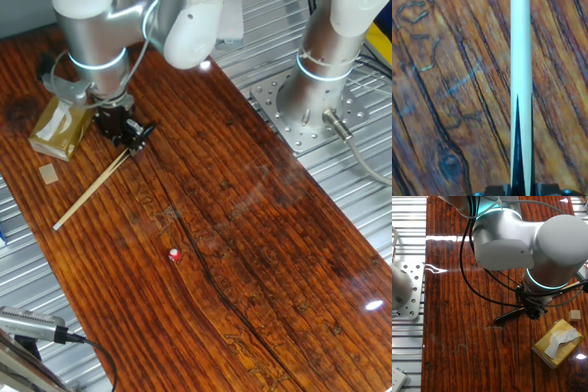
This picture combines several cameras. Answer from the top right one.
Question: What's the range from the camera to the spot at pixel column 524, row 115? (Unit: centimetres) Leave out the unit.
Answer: 16.8

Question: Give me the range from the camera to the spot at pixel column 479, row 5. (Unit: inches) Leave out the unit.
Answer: 11.7

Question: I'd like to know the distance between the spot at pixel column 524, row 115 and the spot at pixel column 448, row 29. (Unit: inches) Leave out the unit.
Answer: 6.3

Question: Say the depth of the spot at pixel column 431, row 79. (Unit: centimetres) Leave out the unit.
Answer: 31.3

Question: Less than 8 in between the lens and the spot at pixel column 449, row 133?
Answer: no

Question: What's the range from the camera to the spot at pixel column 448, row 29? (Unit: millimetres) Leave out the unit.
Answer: 304

